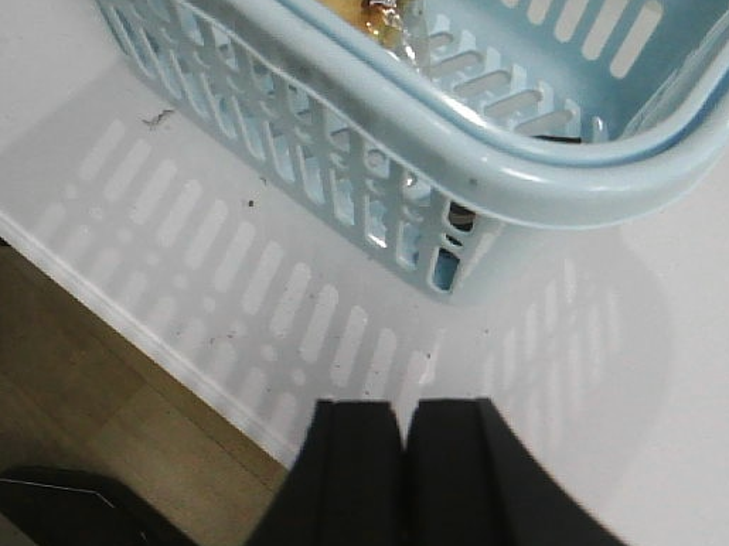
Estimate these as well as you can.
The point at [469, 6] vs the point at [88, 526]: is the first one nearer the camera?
Yes.
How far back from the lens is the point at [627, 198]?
~18.2cm.
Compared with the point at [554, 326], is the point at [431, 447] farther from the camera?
No.
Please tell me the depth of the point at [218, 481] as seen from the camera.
~107.1cm.
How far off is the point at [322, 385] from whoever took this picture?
~34.4cm.
